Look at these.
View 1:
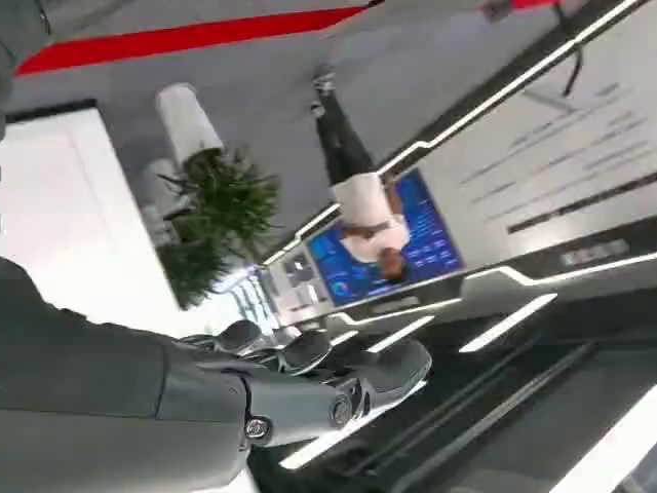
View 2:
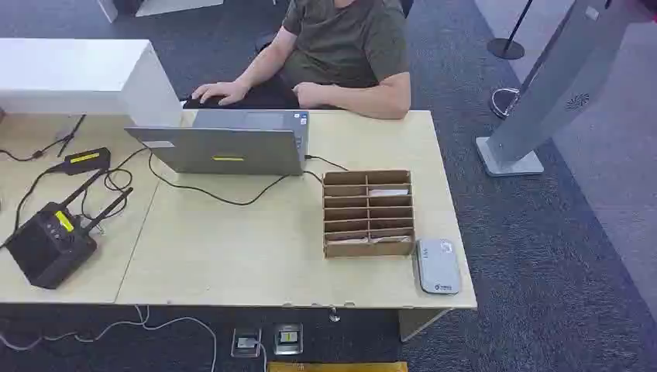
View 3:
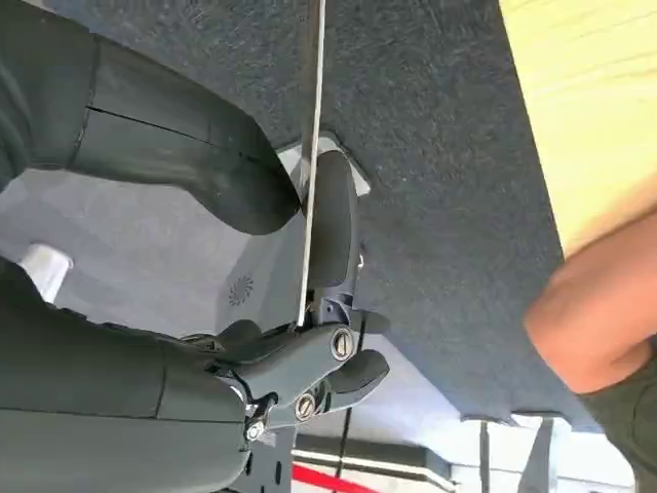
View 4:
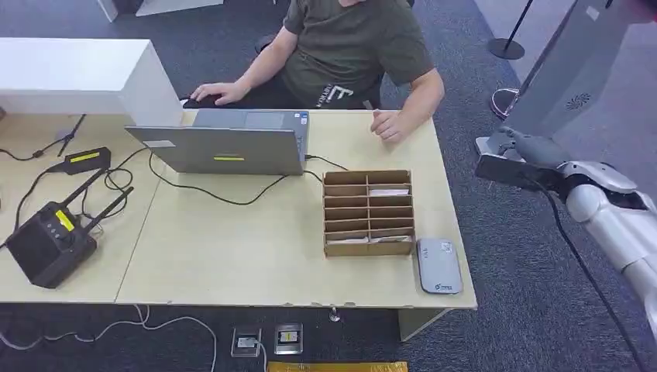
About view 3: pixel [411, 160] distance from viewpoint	1.38 meters
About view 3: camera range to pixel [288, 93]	1.25 meters
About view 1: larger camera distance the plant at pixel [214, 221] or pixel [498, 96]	pixel [498, 96]
